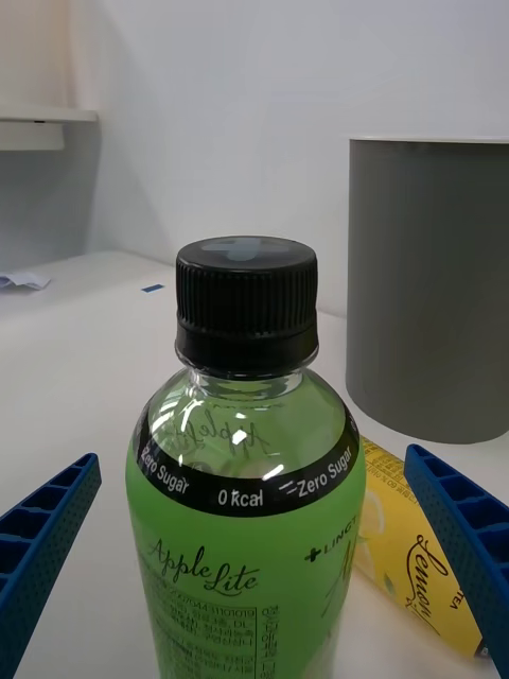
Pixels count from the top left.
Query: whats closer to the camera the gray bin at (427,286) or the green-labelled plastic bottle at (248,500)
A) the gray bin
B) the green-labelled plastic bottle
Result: B
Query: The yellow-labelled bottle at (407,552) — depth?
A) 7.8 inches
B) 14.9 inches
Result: A
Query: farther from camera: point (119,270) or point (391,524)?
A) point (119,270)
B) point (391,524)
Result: A
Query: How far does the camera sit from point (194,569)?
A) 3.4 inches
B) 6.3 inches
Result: A
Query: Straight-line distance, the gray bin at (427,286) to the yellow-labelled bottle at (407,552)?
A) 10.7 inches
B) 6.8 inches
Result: B
